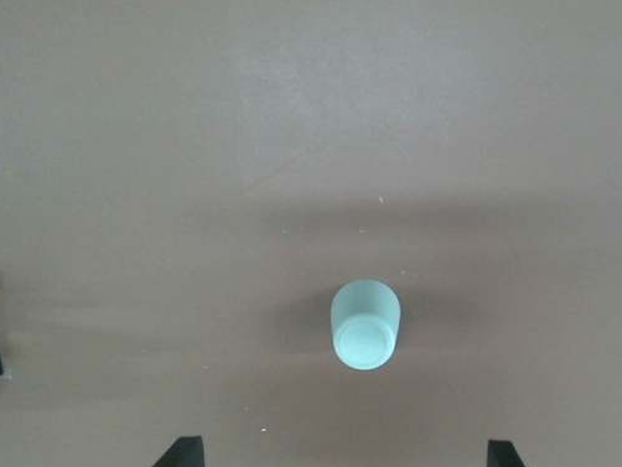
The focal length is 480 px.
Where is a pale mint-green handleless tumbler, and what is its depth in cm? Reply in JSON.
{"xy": [367, 309], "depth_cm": 44.3}
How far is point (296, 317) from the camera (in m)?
0.520
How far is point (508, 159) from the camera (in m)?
0.478
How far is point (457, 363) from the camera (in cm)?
54.0
